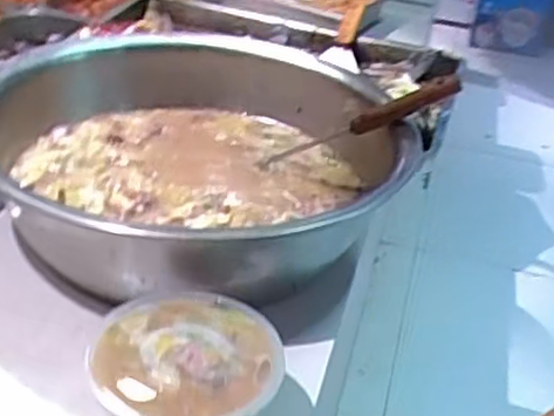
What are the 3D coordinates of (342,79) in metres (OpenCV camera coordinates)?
(0.079, -0.155, 0.921)

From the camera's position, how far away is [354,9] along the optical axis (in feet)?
4.406

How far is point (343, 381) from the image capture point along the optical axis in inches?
70.10

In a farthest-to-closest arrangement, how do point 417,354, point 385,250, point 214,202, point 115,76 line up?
point 385,250, point 417,354, point 115,76, point 214,202

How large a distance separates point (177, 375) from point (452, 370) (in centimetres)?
146.2

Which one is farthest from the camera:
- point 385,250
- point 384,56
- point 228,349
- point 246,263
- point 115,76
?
point 385,250

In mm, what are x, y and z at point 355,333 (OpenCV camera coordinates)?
(198, 317, 1905)

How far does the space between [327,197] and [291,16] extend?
561 millimetres

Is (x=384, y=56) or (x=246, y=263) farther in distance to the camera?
(x=384, y=56)

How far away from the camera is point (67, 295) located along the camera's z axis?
728 mm

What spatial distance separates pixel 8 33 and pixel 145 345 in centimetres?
93.9

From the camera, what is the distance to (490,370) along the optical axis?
190.0 centimetres

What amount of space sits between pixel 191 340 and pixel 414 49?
2.868 ft

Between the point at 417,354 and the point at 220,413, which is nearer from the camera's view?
the point at 220,413

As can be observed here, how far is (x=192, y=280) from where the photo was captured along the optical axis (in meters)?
0.680

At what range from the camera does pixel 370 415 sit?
1724 mm

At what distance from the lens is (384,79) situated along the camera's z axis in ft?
4.148

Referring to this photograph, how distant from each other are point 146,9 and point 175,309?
855mm

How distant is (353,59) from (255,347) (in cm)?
79.6

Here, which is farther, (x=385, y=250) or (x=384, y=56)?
(x=385, y=250)

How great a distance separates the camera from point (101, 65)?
0.917 meters

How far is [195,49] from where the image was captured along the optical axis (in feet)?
3.150

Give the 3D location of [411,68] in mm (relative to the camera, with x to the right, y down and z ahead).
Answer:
(221, -228, 1251)
